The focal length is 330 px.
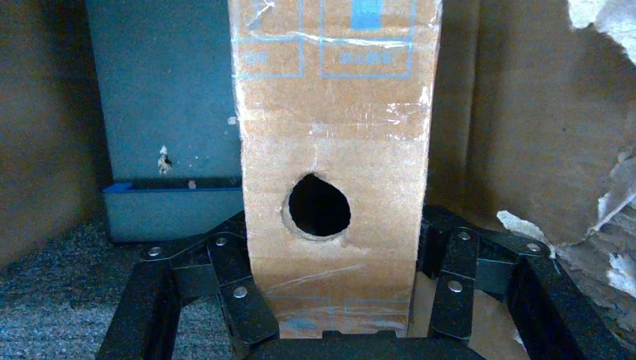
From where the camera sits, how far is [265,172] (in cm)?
9.3

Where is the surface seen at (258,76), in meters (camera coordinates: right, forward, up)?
(-0.016, 0.085, 0.028)

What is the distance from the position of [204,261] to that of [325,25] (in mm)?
80

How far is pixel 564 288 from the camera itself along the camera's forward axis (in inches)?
3.52

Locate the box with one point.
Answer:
(334, 173)

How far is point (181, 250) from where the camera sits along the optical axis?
0.108 metres

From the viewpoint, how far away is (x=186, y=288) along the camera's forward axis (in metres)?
0.105

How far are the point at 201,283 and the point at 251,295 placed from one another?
0.027 m

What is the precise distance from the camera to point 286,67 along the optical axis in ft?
0.276

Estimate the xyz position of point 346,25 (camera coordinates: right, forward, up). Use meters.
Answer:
(0.006, 0.081, 0.039)

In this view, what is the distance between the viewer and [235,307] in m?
0.083

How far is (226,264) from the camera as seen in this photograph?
10.0cm

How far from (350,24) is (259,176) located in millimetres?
47

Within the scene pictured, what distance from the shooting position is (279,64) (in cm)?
8.4

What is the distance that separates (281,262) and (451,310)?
0.050 m
